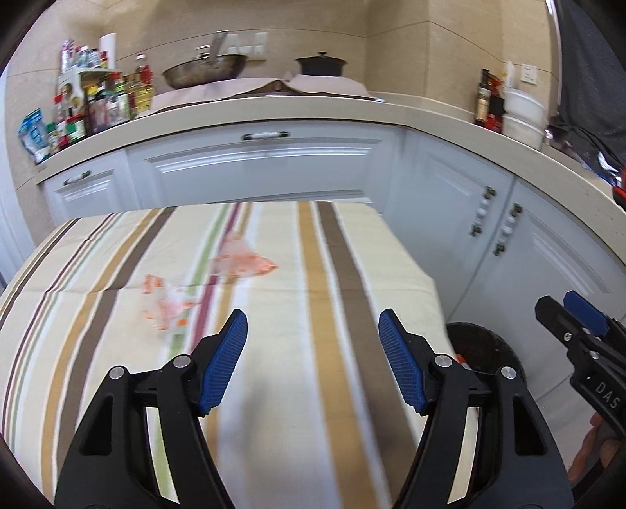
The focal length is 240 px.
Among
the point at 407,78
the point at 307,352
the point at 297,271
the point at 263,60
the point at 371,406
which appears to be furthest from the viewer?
the point at 263,60

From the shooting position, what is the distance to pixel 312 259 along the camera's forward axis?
0.940ft

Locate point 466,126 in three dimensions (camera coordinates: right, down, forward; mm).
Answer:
(328, -273, 392)

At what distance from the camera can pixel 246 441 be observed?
12.4 centimetres

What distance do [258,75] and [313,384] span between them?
46.27 inches

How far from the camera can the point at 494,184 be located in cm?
38.2

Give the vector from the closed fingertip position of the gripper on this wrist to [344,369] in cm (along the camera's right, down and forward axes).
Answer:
(2.4, 5.8, 4.5)

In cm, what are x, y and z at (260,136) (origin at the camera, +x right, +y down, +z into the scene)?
(-13.4, -28.8, 54.0)

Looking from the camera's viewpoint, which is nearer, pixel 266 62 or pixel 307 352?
pixel 307 352

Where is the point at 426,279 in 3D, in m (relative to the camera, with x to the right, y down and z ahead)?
(0.136, 0.032, 0.271)

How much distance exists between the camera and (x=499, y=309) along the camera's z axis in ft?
1.335

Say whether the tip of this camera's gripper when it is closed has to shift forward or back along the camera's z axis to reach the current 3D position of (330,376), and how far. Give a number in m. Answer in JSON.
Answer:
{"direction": "forward", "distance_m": 0.040}

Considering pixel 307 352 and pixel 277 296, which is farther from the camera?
pixel 277 296

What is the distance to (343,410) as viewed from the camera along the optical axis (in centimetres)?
14.8

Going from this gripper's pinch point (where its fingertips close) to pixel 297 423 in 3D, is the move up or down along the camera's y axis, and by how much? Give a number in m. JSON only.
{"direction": "down", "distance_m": 0.085}

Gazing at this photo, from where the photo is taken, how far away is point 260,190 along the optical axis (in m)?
0.647

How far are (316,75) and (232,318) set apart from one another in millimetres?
884

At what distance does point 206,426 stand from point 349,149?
2.266ft

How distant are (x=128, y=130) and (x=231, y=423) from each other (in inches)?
26.14

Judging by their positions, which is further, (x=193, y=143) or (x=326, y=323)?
(x=193, y=143)

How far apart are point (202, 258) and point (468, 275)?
56.1 cm

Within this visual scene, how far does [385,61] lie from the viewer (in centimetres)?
76.8

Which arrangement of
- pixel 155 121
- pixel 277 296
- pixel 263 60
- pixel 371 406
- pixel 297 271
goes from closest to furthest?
pixel 371 406 < pixel 277 296 < pixel 297 271 < pixel 155 121 < pixel 263 60

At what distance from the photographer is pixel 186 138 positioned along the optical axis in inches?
19.73

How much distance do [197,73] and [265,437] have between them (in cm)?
86.2

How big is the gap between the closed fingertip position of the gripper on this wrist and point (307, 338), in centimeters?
7.9

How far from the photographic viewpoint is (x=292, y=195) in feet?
2.234
